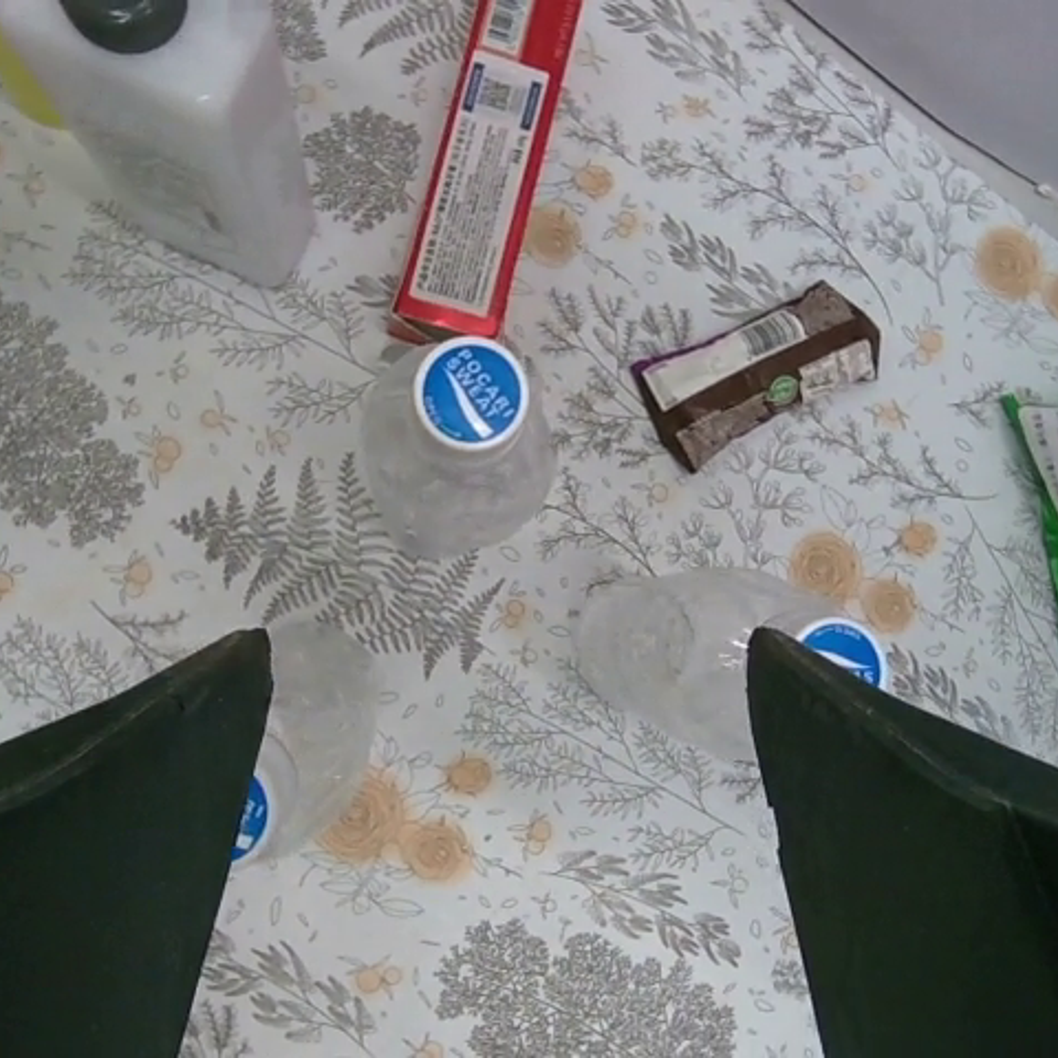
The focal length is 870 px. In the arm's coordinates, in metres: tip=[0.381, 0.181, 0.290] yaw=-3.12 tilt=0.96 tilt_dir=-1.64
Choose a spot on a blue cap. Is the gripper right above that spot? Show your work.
Blue cap: pixel (472, 384)
Going straight down, the gripper lands at: (439, 625)
Offset right in the image ≈ -0.002 m
Offset up in the image ≈ 0.062 m
Image right, in the arm's axes = (cos(yaw), sin(yaw)) = (cos(-3.12), sin(-3.12)) = (-1.000, -0.022)
Image up, in the arm's axes = (-sin(yaw), cos(yaw)) = (0.022, -1.000)
Move = offset right * image right + offset up * image up = -0.002 * (-1.000, -0.022) + 0.062 * (0.022, -1.000) = (0.003, -0.062) m
Target = tip + move = (0.381, 0.181) + (0.003, -0.062) = (0.384, 0.119) m
Distance to move = sqrt(0.003^2 + (-0.062)^2) = 0.062 m
Lined up (within 0.02 m)? 0.062 >= 0.02, so no
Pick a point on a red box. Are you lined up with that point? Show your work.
Red box: pixel (477, 208)
Going straight down, the gripper lands at: (439, 625)
Offset right in the image ≈ 0.013 m
Offset up in the image ≈ 0.189 m
Image right, in the arm's axes = (cos(yaw), sin(yaw)) = (cos(-3.12), sin(-3.12)) = (-1.000, -0.022)
Image up, in the arm's axes = (-sin(yaw), cos(yaw)) = (0.022, -1.000)
Move = offset right * image right + offset up * image up = 0.013 * (-1.000, -0.022) + 0.189 * (0.022, -1.000) = (-0.009, -0.189) m
Target = tip + move = (0.381, 0.181) + (-0.009, -0.189) = (0.372, -0.008) m
Distance to move = sqrt((-0.009)^2 + (-0.189)^2) = 0.189 m
Lined up (within 0.02 m)? 0.189 >= 0.02, so no
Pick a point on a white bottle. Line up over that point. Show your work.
White bottle: pixel (173, 93)
Going straight down, the gripper lands at: (439, 625)
Offset right in the image ≈ -0.089 m
Offset up in the image ≈ 0.161 m
Image right, in the arm's axes = (cos(yaw), sin(yaw)) = (cos(-3.12), sin(-3.12)) = (-1.000, -0.022)
Image up, in the arm's axes = (-sin(yaw), cos(yaw)) = (0.022, -1.000)
Move = offset right * image right + offset up * image up = -0.089 * (-1.000, -0.022) + 0.161 * (0.022, -1.000) = (0.093, -0.159) m
Target = tip + move = (0.381, 0.181) + (0.093, -0.159) = (0.474, 0.022) m
Distance to move = sqrt(0.093^2 + (-0.159)^2) = 0.184 m
Already lined up (within 0.02 m)? 0.184 >= 0.02, so no
